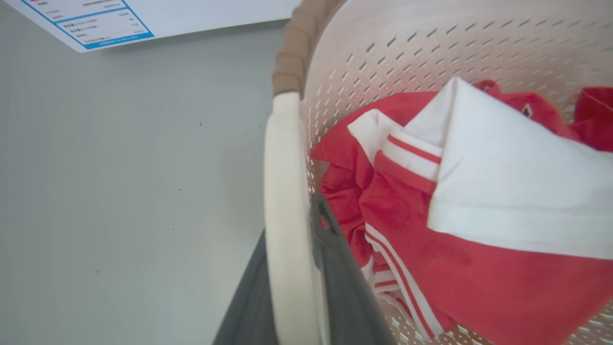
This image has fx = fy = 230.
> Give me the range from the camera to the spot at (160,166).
9.5 in
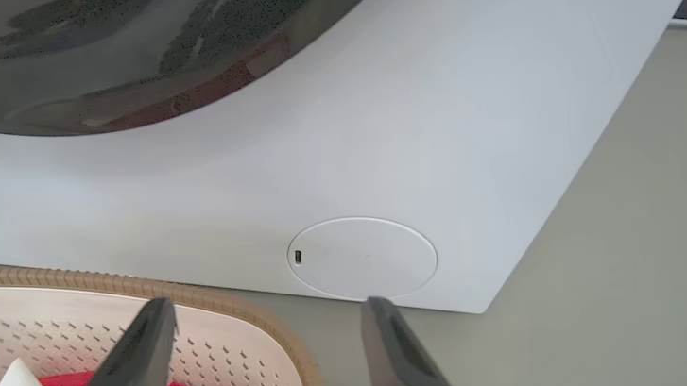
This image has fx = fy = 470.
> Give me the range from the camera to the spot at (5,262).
15.1 in
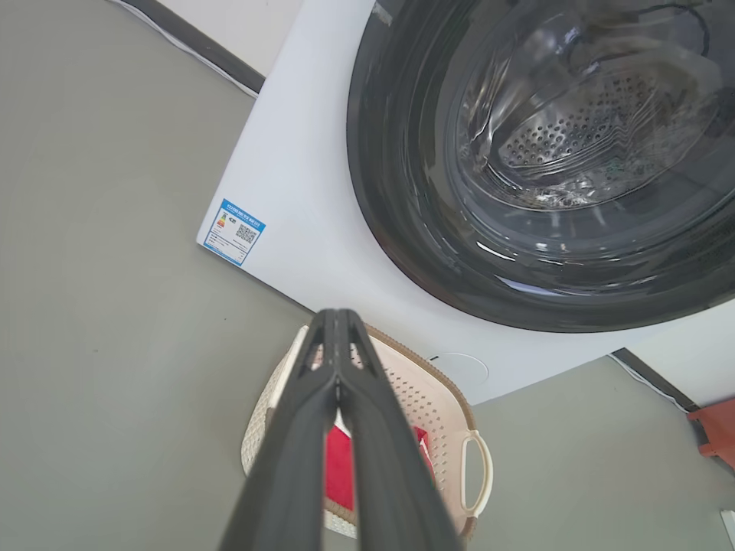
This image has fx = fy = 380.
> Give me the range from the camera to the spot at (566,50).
14.9 in
